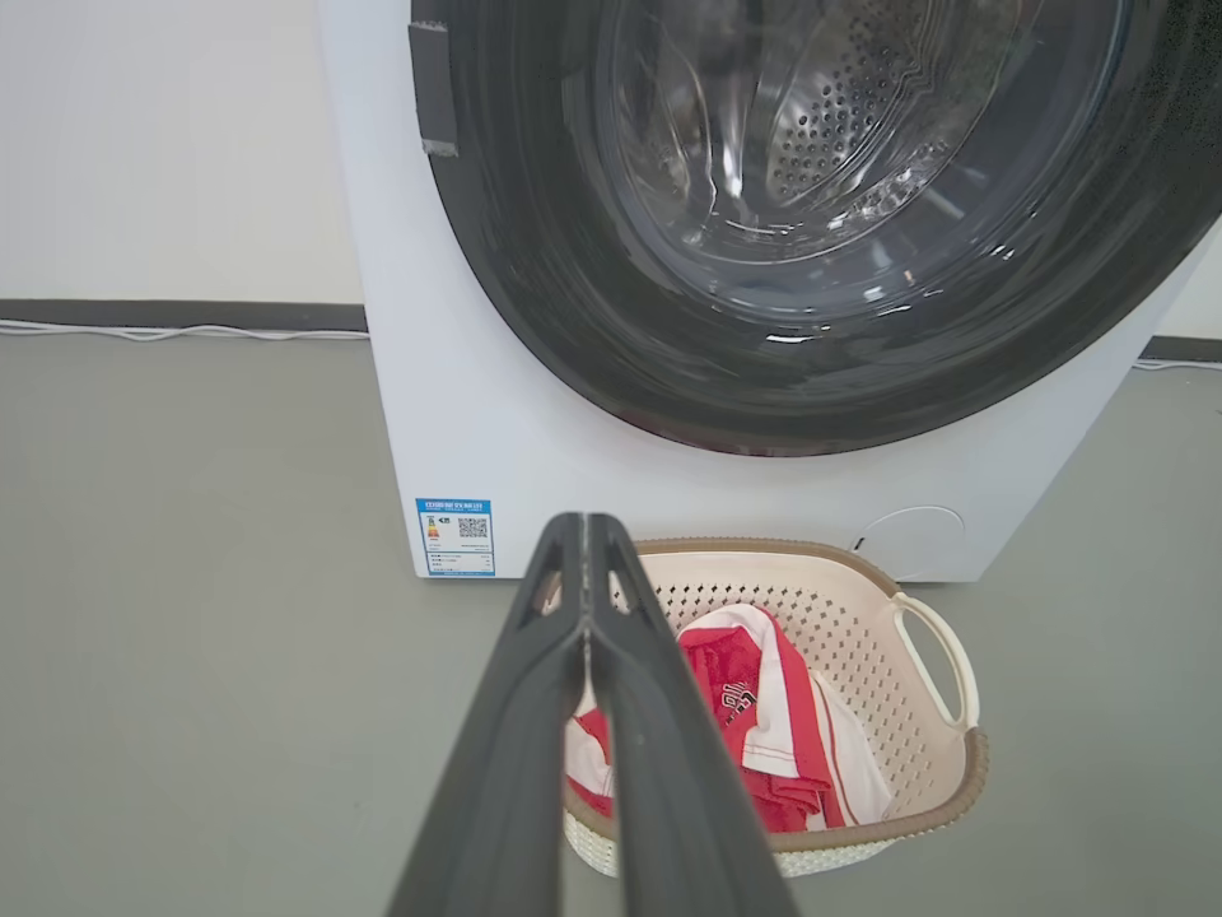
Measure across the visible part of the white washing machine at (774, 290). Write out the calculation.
Physical span ≈ 59.1 cm
Edge pixels: (364, 290), (1176, 290)
Span in the image = 1176 - 364 = 812 px
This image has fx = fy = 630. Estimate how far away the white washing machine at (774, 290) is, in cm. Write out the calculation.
Depth = focal length * physical span / span in the image = 630 * 59.1 / 812 = 45.9 cm
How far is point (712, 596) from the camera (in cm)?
54.4
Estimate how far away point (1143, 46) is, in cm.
33.1
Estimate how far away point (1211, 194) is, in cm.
36.0
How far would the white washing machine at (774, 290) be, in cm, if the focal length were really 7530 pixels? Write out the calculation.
Depth = focal length * physical span / span in the image = 7530 * 59.1 / 812 = 548.1 cm
